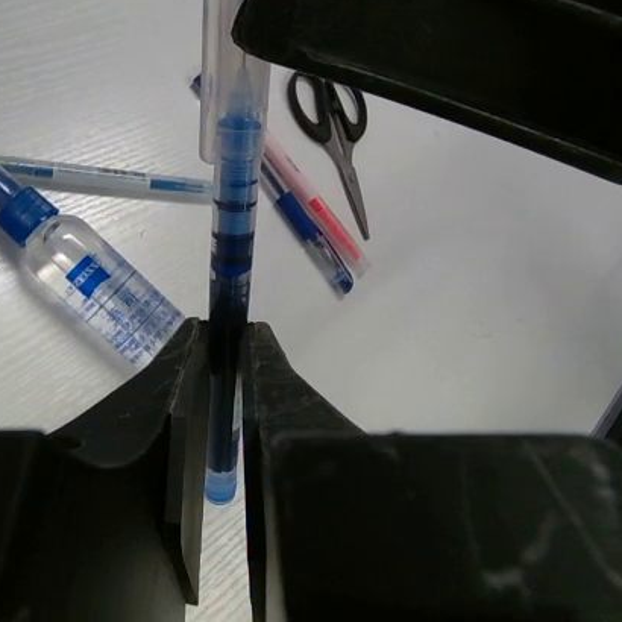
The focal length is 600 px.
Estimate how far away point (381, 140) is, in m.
0.404
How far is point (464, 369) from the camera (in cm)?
37.5
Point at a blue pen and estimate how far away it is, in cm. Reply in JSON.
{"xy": [317, 249], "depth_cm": 34.8}
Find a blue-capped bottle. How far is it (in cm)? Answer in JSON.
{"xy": [75, 266], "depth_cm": 25.0}
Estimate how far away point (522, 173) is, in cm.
47.2
